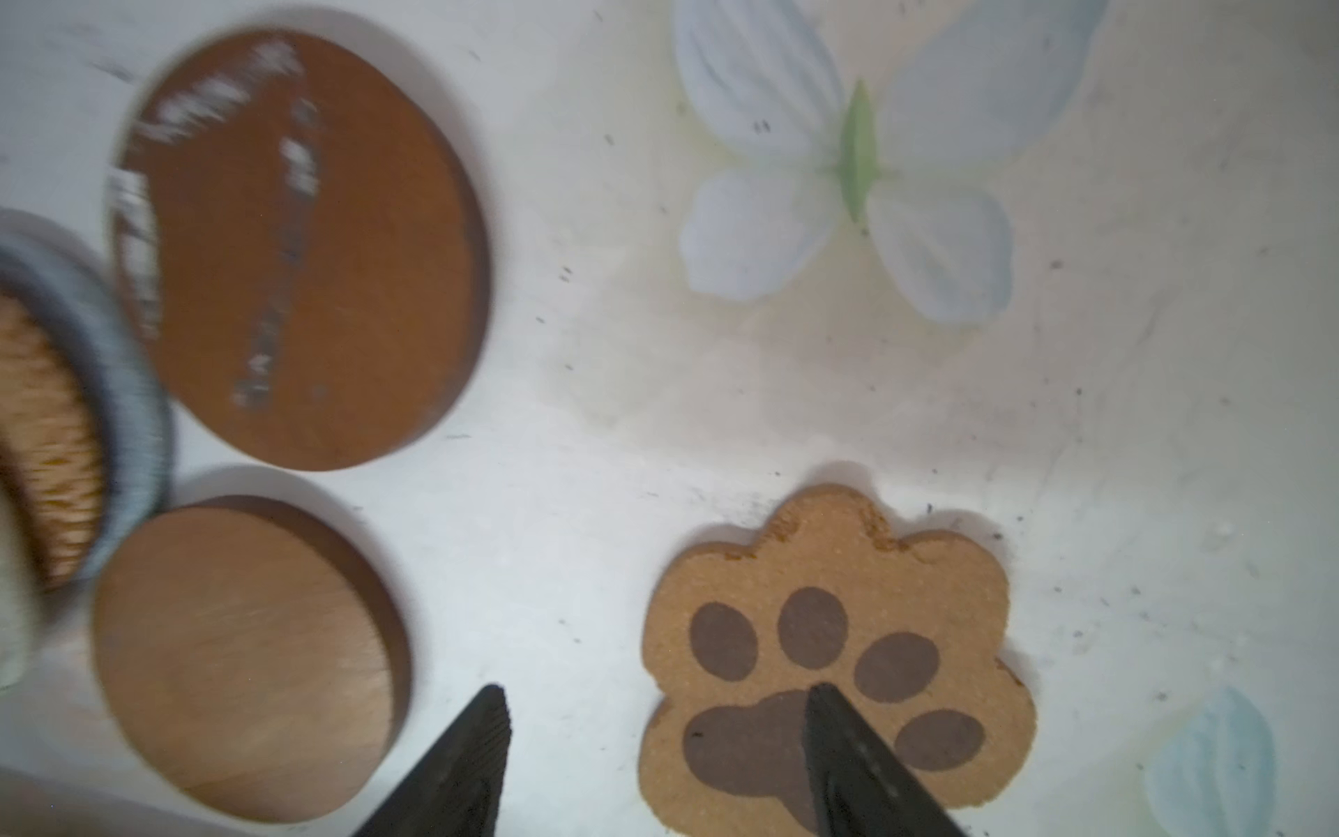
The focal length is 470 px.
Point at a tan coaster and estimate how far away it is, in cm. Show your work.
Location: (848, 605)
Opposite edges: (660, 686), (1004, 627)
Span in the image = sqrt((1004 - 660)^2 + (686 - 627)^2) = 349 px
Physical span ≈ 10.0 cm
Depth = focal length * physical span / span in the image = 470 * 10.0 / 349 = 13.5 cm
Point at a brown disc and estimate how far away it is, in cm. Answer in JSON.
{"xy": [300, 251], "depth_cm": 13.1}
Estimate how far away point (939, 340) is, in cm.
12.7
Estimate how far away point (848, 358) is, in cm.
13.1
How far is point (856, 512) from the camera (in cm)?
13.2
